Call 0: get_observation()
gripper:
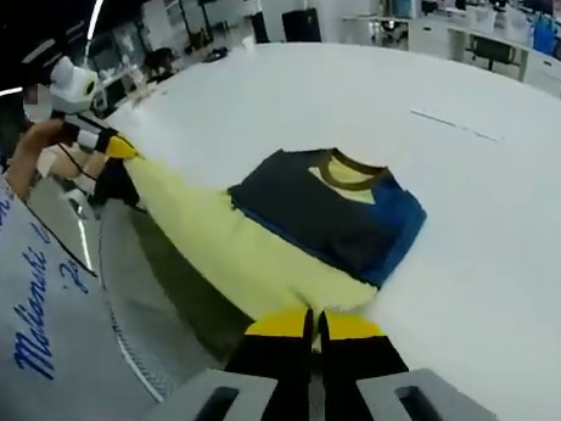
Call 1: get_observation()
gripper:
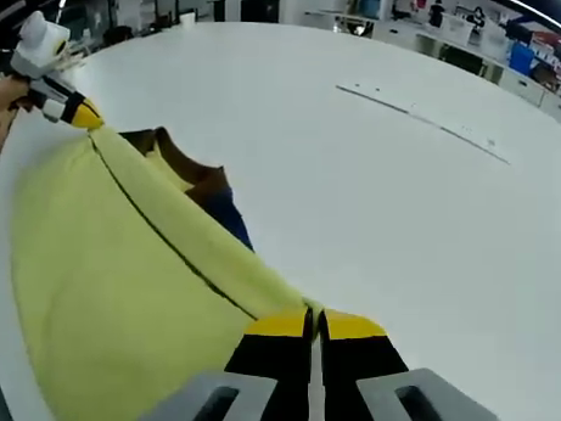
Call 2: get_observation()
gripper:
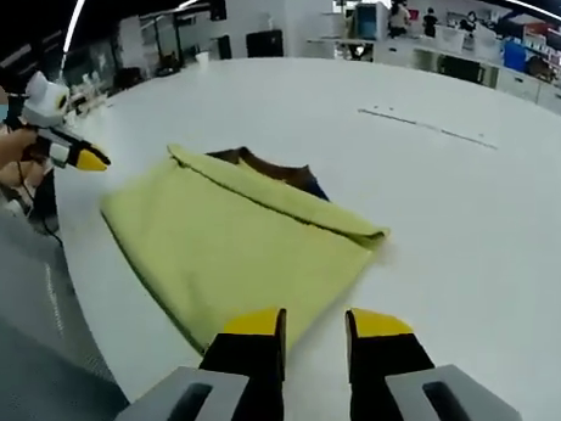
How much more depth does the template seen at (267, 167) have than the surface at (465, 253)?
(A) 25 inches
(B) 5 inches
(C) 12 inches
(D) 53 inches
B
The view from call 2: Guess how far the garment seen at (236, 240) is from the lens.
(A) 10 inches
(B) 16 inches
A
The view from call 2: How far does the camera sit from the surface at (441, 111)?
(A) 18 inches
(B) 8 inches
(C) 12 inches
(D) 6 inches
A
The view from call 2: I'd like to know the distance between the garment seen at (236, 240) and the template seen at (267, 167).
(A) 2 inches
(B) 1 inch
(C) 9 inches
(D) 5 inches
D
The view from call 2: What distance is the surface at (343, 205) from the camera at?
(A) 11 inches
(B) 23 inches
A
